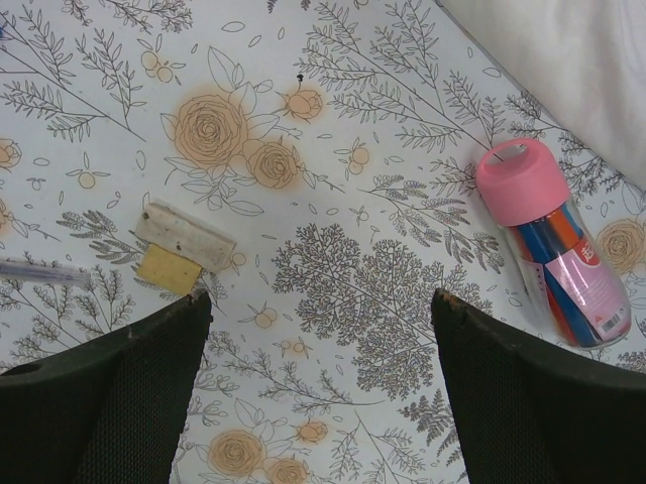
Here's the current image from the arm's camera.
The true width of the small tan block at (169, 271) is 2.1 centimeters.
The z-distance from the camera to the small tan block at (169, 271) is 23.2 centimeters.
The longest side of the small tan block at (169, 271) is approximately 3.2 centimeters.
